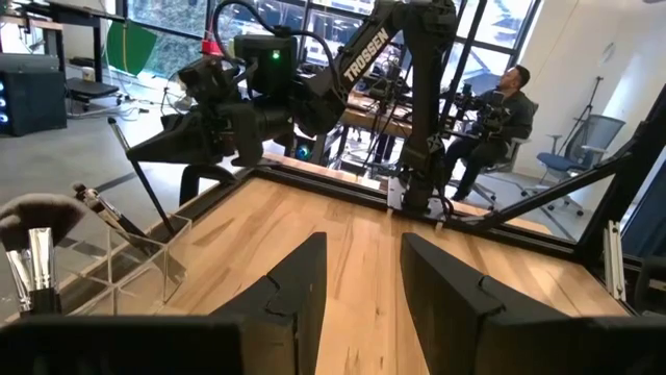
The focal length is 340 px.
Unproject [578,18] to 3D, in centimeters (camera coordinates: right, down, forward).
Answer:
(246.5, -174.9, 338.1)

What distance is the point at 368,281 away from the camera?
1.583 ft

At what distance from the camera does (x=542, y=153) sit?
365.6 cm

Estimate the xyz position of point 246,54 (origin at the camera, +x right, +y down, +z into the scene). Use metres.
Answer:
(-0.106, -0.162, 0.400)

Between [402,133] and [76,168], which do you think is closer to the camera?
[402,133]

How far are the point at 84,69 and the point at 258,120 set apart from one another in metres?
4.42

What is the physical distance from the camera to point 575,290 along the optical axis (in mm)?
587

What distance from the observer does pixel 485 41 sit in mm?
3921

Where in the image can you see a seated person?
(508, 100)

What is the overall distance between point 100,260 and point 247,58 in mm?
286

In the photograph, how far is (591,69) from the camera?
3.41 m

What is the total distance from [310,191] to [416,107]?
28.1 cm

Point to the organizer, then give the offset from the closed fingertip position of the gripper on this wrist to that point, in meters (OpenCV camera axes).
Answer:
(136, 272), offset (-0.240, 0.076, 0.278)

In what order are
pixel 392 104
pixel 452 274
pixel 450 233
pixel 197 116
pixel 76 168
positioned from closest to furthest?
1. pixel 452 274
2. pixel 197 116
3. pixel 450 233
4. pixel 392 104
5. pixel 76 168

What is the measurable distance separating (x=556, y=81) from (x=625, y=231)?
1.80 meters

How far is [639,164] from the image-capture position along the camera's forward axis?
23.89 inches

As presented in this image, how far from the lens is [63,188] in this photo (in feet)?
6.77

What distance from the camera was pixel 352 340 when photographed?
14.83 inches

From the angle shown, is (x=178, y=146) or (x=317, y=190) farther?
(x=317, y=190)
